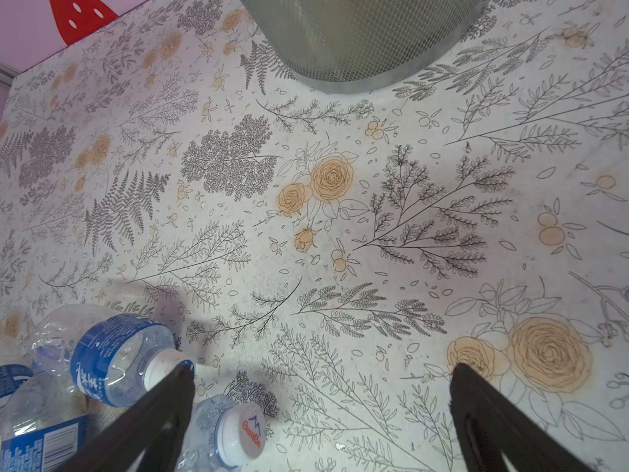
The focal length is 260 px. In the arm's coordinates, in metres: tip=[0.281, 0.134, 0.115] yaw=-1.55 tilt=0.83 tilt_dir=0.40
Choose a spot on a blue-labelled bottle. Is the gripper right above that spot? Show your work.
Blue-labelled bottle: at (120, 360)
Spot straight below the gripper: (378, 350)
Gap right in the picture ≈ -0.188 m
Gap up in the picture ≈ -0.010 m
Picture right, in the arm's axes = (cos(yaw), sin(yaw)) = (cos(-1.55), sin(-1.55)) = (0.021, -1.000)
Picture up, in the arm's axes = (-sin(yaw), cos(yaw)) = (1.000, 0.021)
Move = gap right × picture right + gap up × picture up = -0.188 × (0.021, -1.000) + (-0.010) × (1.000, 0.021) = (-0.014, 0.188) m
Goal = tip + move = (0.281, 0.134) + (-0.014, 0.188) = (0.267, 0.322) m
Length of the move = √((-0.014)² + 0.188²) = 0.189 m
Lined up (within 0.02 m)? 0.189 ≥ 0.02, so no
